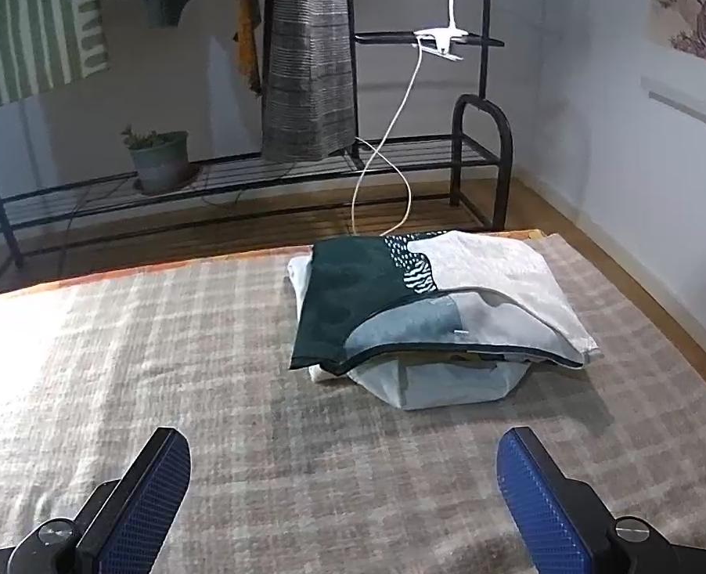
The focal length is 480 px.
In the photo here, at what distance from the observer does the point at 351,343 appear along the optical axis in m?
0.409

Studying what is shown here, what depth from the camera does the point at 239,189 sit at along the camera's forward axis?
110.3cm

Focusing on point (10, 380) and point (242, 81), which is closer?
point (10, 380)

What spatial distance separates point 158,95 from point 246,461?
4.494 ft

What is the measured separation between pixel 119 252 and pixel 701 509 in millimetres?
1439

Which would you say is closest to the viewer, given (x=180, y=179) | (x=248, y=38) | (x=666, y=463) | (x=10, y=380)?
(x=666, y=463)

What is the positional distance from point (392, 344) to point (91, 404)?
0.971 ft

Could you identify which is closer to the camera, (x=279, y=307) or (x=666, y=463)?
(x=666, y=463)

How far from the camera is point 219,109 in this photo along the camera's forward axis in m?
1.440

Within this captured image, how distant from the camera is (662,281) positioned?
3.453 ft

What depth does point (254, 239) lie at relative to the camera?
4.396 feet

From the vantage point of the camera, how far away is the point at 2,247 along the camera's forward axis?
1353mm

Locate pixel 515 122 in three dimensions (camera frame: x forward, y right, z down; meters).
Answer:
(1.615, 0.594, -0.605)

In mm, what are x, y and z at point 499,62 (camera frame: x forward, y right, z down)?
(1486, 512, -785)

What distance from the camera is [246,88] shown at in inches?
55.90

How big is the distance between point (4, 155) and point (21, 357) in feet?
4.301

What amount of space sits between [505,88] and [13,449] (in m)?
1.704

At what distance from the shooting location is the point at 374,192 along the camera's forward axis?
158.8cm

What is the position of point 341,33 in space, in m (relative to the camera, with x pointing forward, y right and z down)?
(0.911, -0.021, -0.535)

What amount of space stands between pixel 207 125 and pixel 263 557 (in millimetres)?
1437

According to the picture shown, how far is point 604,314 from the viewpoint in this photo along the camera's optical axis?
20.44 inches

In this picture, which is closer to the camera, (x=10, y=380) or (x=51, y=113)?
(x=10, y=380)

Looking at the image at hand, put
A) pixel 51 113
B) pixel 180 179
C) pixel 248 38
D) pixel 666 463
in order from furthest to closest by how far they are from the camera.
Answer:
pixel 51 113 → pixel 180 179 → pixel 248 38 → pixel 666 463
